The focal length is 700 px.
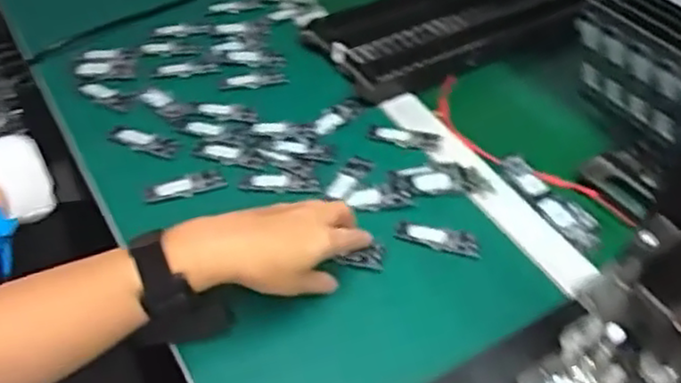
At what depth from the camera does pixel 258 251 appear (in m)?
0.487

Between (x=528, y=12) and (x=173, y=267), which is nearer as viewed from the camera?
(x=173, y=267)

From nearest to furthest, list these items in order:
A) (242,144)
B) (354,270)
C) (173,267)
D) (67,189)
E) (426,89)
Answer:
(173,267), (354,270), (242,144), (426,89), (67,189)

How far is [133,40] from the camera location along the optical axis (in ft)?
2.710

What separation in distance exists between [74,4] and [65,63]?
17.2 cm

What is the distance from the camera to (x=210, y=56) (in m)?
0.803

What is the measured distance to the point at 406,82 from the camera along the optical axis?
79.4 cm

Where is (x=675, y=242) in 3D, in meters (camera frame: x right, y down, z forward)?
(0.171, 0.026, 0.357)

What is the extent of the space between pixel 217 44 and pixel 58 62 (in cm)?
17.7

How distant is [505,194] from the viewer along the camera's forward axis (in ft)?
2.503

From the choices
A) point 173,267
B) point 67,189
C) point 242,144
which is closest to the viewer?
point 173,267

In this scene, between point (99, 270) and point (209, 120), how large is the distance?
0.906ft

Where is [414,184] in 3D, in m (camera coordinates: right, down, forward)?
(0.071, -0.006, 0.661)

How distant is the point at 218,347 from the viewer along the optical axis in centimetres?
55.8

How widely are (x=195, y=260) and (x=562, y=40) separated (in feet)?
1.817

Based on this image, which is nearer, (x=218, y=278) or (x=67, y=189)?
(x=218, y=278)

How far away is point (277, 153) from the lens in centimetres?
68.9

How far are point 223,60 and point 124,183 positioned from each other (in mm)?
215

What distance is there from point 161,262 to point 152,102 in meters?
0.312

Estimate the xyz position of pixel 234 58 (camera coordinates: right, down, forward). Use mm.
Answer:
(-122, -154, 807)

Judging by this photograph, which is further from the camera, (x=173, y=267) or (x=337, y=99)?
(x=337, y=99)

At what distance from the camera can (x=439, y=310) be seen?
573 mm

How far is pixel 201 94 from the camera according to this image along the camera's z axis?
755 millimetres
